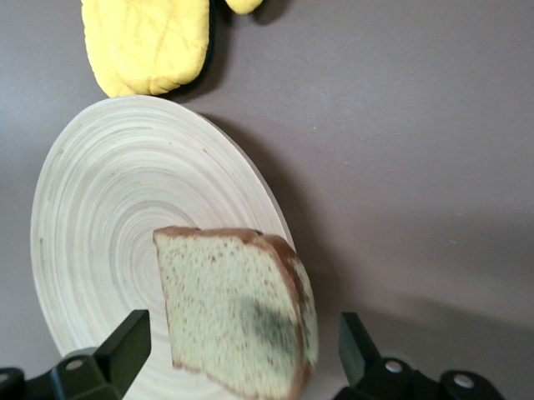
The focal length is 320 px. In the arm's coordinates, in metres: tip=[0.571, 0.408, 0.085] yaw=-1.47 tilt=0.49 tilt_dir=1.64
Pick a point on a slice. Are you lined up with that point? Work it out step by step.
Slice: at (238, 309)
Where the gripper would land: (268, 301)
Error right in the picture ~ -0.025 m
Error up in the picture ~ -0.012 m
Picture right, in the arm's axes = (cos(yaw), sin(yaw)) = (cos(-1.47), sin(-1.47)) = (0.101, -0.995)
Picture up, in the arm's axes = (-sin(yaw), cos(yaw)) = (0.995, 0.101)
Move = error right * picture right + error up * picture up = -0.025 * (0.101, -0.995) + (-0.012) * (0.995, 0.101) = (-0.014, 0.024) m
Target = tip + move = (0.571, 0.408) + (-0.014, 0.024) = (0.557, 0.432) m
Length of the move = sqrt((-0.014)**2 + 0.024**2) = 0.028 m
Lined up (within 0.02 m)? 0.028 >= 0.02, so no
